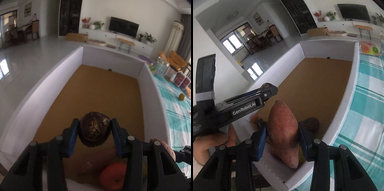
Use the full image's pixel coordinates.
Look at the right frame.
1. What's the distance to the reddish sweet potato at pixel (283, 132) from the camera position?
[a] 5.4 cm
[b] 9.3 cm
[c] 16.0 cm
b
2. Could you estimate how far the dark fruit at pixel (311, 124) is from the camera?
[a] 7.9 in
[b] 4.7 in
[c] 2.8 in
a
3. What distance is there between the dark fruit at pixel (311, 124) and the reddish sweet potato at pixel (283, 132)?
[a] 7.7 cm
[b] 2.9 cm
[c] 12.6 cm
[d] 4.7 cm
c
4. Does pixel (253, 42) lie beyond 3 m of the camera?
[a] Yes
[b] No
a
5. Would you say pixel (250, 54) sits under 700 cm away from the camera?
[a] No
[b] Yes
b
